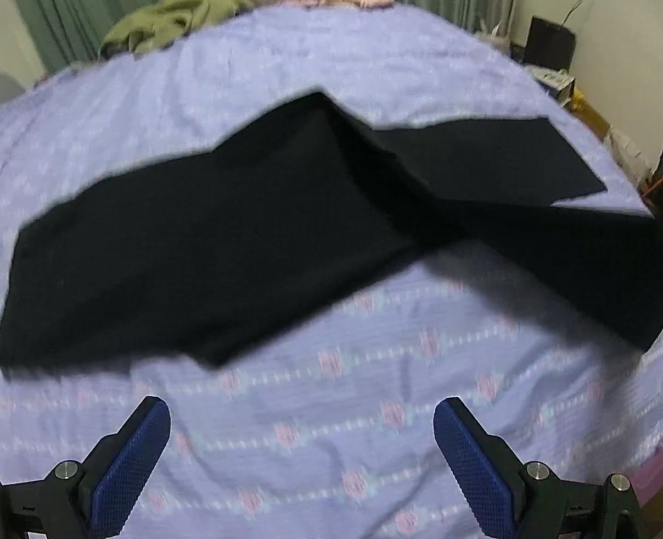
<question>Give the depth of the lilac floral bedsheet near <305, 459> relative to the camera. [centimetres]</question>
<answer>22.9</answer>
<question>For this image, determine the depth of the lavender bedspread near <361, 456>. [centimetres]</question>
<answer>23.0</answer>
<question>Out of the spot at pixel <52, 343> and the spot at pixel <155, 37>, which one is the farther away?</question>
<answer>spot at pixel <155, 37></answer>
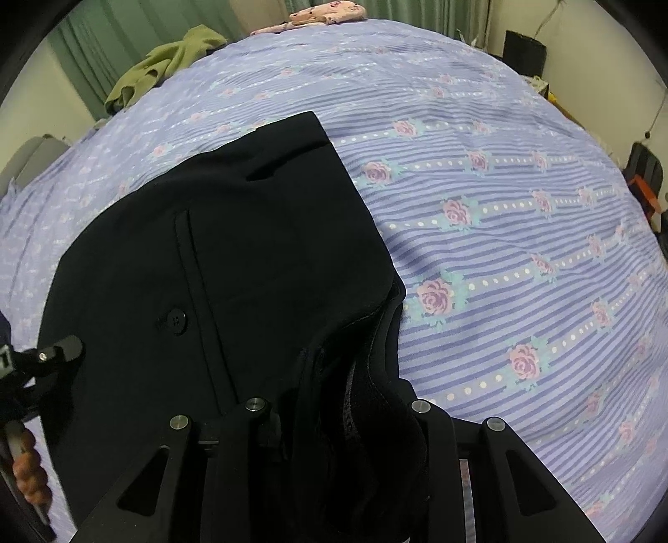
<question>Give the depth of the purple flowered bedsheet near <521, 188> relative to the camera. [centimetres]</question>
<answer>14.8</answer>
<question>For this image, determine the depth of the spot at pixel <254, 225>. [centimetres]</question>
<answer>14.9</answer>
<question>Out of the spot at pixel <338, 358> and the spot at pixel <459, 216>, which one is the farther away?</question>
<answer>spot at pixel <459, 216></answer>
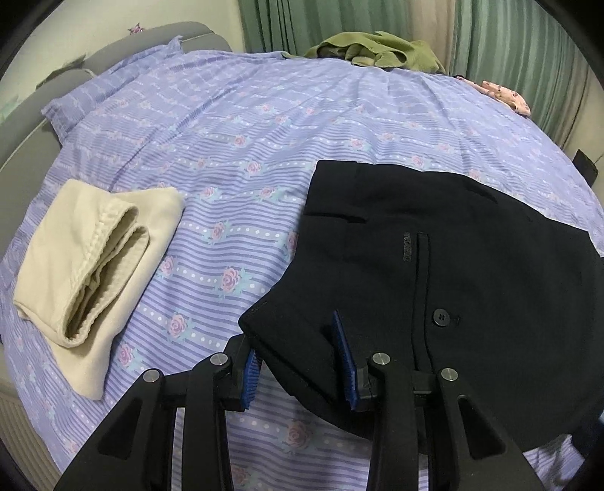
<question>Give the depth of the bed near <242, 125> relative to the camera. [centimetres]</question>
<answer>32.1</answer>
<question>For this image, determine the depth of the spot at pixel <250, 281>. [centimetres]</question>
<answer>18.5</answer>
<question>Out of the spot at pixel <189, 363> and the spot at pixel <334, 187>, which one is the farther away?</question>
<answer>spot at pixel <334, 187></answer>
